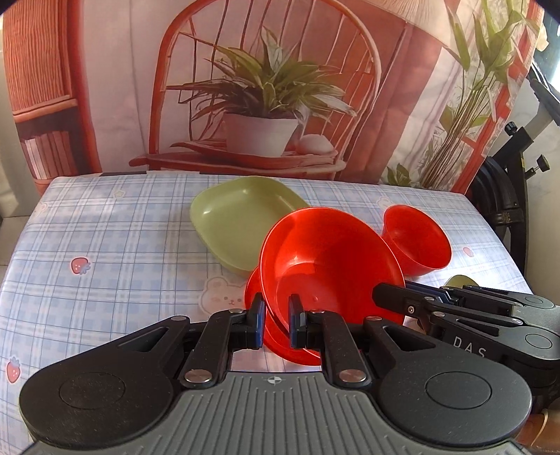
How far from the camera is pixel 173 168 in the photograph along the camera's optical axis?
1.605ft

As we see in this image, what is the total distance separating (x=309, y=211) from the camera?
189mm

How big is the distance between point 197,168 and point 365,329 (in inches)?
19.07

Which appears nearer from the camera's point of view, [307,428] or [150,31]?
[307,428]

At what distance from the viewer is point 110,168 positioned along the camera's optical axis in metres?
0.439

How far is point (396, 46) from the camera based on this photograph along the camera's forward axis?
0.355m

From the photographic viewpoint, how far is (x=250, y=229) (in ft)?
1.115

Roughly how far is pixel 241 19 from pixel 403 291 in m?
0.418

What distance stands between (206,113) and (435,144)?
55.9 centimetres

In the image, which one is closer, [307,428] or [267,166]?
[307,428]

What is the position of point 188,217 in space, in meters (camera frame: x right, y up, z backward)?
(-0.115, 0.025, -0.336)

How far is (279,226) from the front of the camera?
17.6cm

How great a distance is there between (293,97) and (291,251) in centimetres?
34.9

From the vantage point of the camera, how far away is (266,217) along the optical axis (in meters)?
0.359

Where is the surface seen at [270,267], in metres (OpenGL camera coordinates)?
(-0.003, -0.020, -0.172)

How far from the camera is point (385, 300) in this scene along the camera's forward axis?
17.8 cm

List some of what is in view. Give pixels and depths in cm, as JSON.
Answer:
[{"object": "large red bowl", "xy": [329, 259], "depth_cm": 20.9}, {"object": "checked table", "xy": [105, 245], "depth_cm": 27.8}, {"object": "green dish", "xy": [238, 221], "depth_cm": 34.4}]

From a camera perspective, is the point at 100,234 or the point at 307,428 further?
the point at 100,234
